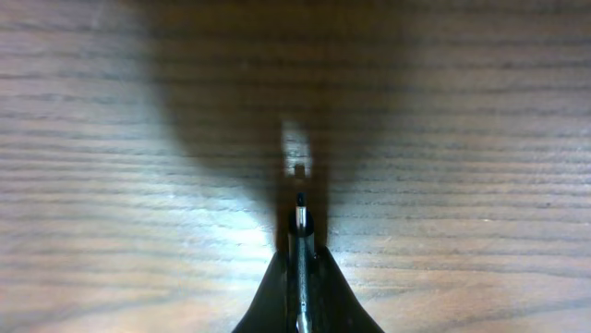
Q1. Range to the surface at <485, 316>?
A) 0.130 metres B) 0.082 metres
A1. A

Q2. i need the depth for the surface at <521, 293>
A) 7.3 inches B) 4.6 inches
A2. B

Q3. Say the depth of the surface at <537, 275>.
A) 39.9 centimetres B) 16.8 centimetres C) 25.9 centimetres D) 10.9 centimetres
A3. D

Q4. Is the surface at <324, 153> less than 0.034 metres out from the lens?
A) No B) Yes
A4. A

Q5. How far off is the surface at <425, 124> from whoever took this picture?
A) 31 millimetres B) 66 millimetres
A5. B

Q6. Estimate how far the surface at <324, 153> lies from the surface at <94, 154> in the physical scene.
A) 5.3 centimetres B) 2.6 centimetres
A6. A

